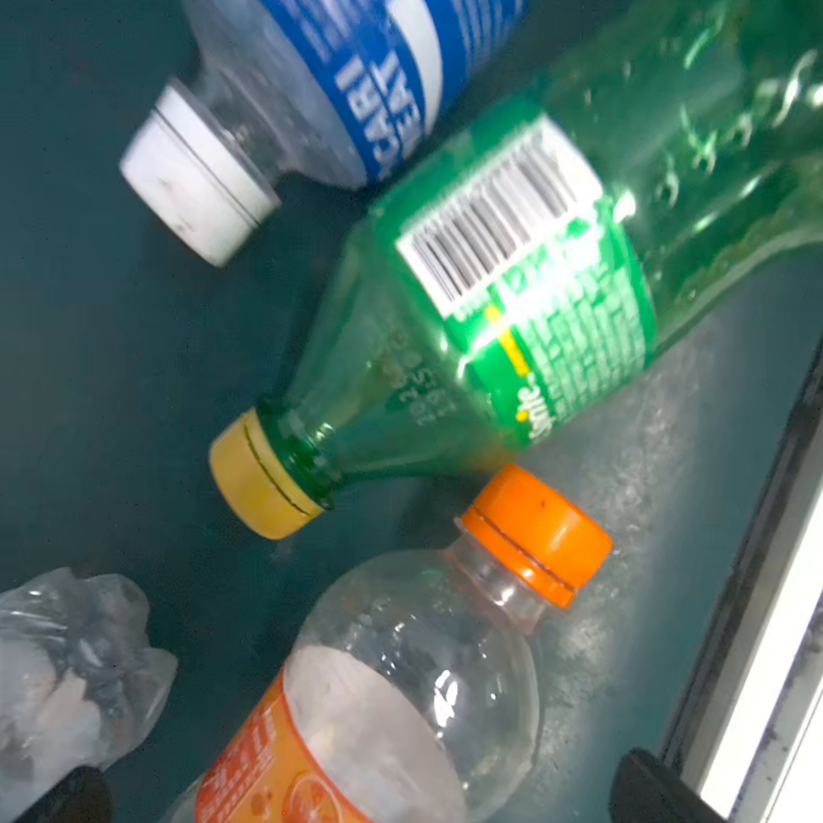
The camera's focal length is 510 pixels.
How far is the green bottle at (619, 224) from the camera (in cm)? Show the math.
Real size ≈ 5.2 cm
Edges: (528, 90), (689, 327)
Size in the image = √((689 - 528)² + (327 - 90)²) = 287 px
Depth = focal length · real size / size in the image = 510 · 5.2 / 287 = 9.2 cm
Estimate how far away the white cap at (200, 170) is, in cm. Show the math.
Real size ≈ 2.4 cm
Edges: (154, 212), (230, 143)
Size in the image = √((230 - 154)² + (212 - 143)²) = 103 px
Depth = focal length · real size / size in the image = 510 · 2.4 / 103 = 11.9 cm
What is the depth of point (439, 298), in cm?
9.4
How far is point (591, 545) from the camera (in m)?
0.110
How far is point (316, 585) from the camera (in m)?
0.168
